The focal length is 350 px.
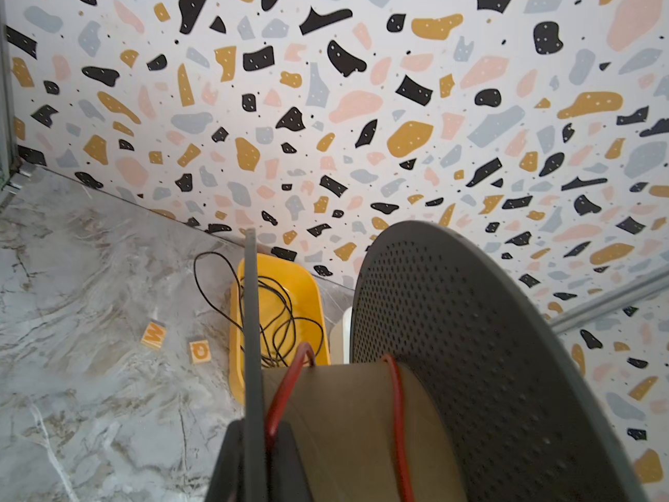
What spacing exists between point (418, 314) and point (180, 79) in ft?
1.550

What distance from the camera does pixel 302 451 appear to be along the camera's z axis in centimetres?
9.5

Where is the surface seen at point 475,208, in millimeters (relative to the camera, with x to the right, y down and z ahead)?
(241, -71, 689)

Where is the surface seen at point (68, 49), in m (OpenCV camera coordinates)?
(-0.354, -0.252, 0.400)

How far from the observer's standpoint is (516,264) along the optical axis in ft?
2.665

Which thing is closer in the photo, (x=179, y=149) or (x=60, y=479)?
(x=60, y=479)

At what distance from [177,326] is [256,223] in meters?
0.240

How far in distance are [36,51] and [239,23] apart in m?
0.280

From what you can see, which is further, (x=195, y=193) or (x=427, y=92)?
(x=195, y=193)

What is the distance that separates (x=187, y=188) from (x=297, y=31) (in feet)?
1.012

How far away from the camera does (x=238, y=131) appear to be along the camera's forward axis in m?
0.520

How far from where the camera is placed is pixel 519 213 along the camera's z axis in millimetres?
706

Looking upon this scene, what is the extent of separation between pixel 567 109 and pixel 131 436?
721 millimetres

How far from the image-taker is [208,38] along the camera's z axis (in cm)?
42.1

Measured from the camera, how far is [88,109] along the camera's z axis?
463 mm

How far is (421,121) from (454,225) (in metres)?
0.235

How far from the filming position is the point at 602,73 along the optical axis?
1.734 feet

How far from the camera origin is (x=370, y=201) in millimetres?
652

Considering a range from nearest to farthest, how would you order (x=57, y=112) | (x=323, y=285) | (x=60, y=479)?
(x=60, y=479)
(x=57, y=112)
(x=323, y=285)

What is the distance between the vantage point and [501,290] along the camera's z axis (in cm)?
9.5

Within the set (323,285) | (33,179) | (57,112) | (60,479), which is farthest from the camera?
(323,285)

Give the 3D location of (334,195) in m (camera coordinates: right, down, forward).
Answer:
(-0.007, -0.092, 0.636)

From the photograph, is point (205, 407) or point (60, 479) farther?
point (205, 407)
